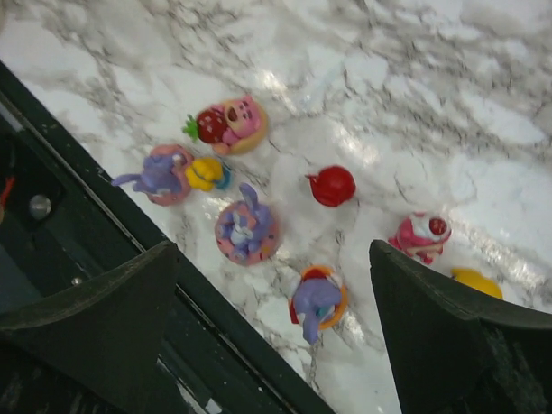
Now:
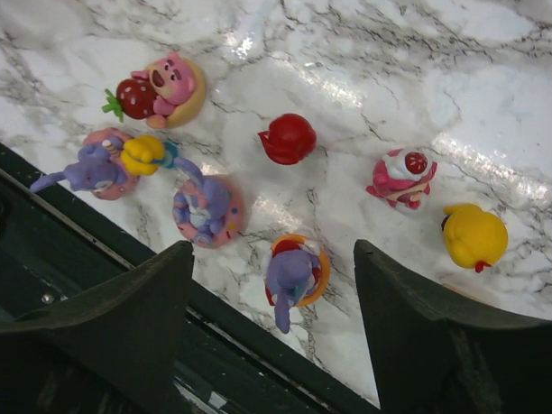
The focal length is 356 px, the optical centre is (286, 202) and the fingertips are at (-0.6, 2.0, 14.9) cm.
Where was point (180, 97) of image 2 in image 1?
[246, 133]
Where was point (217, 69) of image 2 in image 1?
[280, 115]
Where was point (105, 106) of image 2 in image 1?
[183, 128]
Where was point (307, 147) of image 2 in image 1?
[347, 195]
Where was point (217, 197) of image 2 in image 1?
[266, 222]
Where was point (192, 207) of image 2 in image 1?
[238, 226]
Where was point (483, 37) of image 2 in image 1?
[504, 136]
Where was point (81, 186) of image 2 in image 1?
[146, 189]
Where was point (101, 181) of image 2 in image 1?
[162, 188]
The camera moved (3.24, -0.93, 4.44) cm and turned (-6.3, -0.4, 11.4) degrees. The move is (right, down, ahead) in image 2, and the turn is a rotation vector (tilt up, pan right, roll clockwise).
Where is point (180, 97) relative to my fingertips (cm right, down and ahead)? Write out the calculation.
Match in image 1: (246, 133)
Lens distortion: small
Without the rotation = (246, 133) rotated by (6.3, 0.4, -11.4) degrees = (230, 101)
Shift in x = 230 − 180 = 50 px
Pixels from centre = 230 − 286 = -56 px
Depth = (focal length × move right − pixels from centre × move ahead) ÷ shift = (356 × 3.24 − (-56) × 4.44) ÷ 50 = (1153.44 − (-248.64)) ÷ 50 = 1402.08 ÷ 50 = 28.0 cm
Right of the camera = (x − centre x) × depth ÷ focal length = (180 − 286) × 28.0 ÷ 356 = -8.3 cm
Down from the camera = (y − centre y) × depth ÷ focal length = (97 − 202) × 28.0 ÷ 356 = -8.3 cm
Offset = (right, down, depth) − fingertips = (-8.3, -8.3, 28.0) − (-0.6, 2.0, 14.9) = (-7.7, -10.3, 13.1) cm
Is that point where the fingertips would close? no
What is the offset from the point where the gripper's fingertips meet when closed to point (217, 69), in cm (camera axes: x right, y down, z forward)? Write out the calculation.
Match in image 1: (280, 115)
Lens distortion: small
Without the rotation = (280, 115) rotated by (6.3, 0.4, -11.4) degrees = (261, 75)
Shift in x = 261 − 217 = 44 px
Pixels from centre = 261 − 286 = -25 px
Depth = (focal length × move right − pixels from centre × move ahead) ÷ shift = (356 × 3.24 − (-25) × 4.44) ÷ 44 = (1153.44 − (-111)) ÷ 44 = 1264.44 ÷ 44 = 28.7 cm
Right of the camera = (x − centre x) × depth ÷ focal length = (217 − 286) × 28.7 ÷ 356 = -5.6 cm
Down from the camera = (y − centre y) × depth ÷ focal length = (69 − 202) × 28.7 ÷ 356 = -10.7 cm
Offset = (right, down, depth) − fingertips = (-5.6, -10.7, 28.7) − (-0.6, 2.0, 14.9) = (-5.0, -12.7, 13.8) cm
Is that point where the fingertips would close? no
